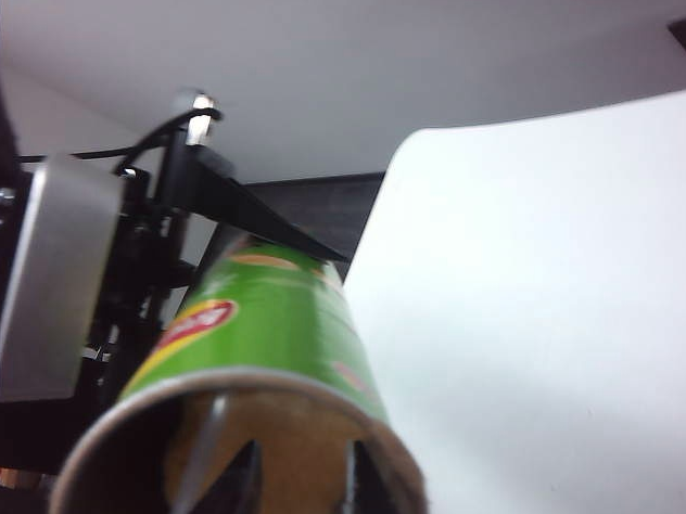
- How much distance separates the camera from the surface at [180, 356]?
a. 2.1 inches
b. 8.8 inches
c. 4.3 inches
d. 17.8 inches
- c
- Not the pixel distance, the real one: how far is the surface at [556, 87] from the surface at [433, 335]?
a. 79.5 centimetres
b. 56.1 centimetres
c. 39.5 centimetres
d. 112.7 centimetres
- a
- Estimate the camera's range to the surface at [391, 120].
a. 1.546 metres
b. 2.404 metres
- a
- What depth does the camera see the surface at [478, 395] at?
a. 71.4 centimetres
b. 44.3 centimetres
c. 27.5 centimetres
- b
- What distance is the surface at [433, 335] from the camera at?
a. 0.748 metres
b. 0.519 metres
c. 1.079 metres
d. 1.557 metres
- b
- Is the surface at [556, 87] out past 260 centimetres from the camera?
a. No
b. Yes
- a
